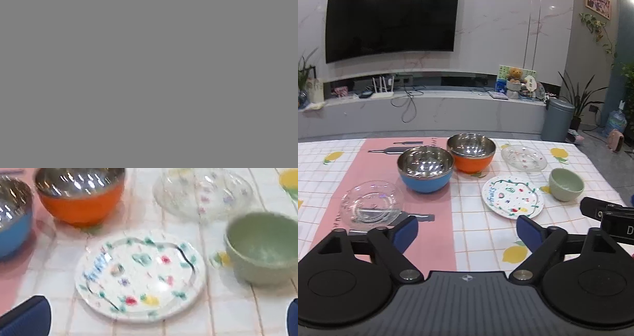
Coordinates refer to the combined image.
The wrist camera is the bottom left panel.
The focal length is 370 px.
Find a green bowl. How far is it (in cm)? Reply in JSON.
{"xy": [267, 248], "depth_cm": 44.1}
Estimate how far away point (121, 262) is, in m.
0.44
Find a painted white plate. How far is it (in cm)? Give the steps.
Pixel: (141, 273)
Edge pixels: (76, 290), (205, 264)
Span in pixels = sqrt((205 - 76)^2 + (290 - 264)^2) = 132 px
Actual span: about 15.4 cm
Depth = focal length * actual span / span in pixels = 370 * 15.4 / 132 = 43.2 cm
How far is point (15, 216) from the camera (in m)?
0.41
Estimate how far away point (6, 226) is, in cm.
40.2
